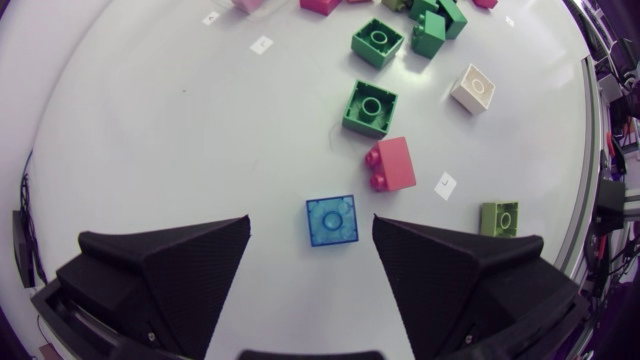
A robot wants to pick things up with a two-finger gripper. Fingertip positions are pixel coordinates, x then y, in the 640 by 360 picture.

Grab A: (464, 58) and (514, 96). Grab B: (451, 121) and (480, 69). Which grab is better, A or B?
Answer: B

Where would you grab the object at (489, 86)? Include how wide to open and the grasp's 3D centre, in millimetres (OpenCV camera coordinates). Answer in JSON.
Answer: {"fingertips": [[446, 73], [488, 112]], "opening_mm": 54, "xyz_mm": [142, -63, 160]}

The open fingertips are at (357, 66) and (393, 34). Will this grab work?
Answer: Yes

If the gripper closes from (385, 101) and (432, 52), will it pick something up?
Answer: No

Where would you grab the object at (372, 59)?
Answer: [[350, 31], [401, 67]]

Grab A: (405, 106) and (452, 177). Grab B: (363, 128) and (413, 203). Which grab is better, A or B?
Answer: B

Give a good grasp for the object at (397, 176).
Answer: [[352, 174], [413, 162]]

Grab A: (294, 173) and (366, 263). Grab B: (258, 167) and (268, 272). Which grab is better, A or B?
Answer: A

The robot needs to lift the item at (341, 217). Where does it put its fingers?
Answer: [[294, 223], [369, 213]]

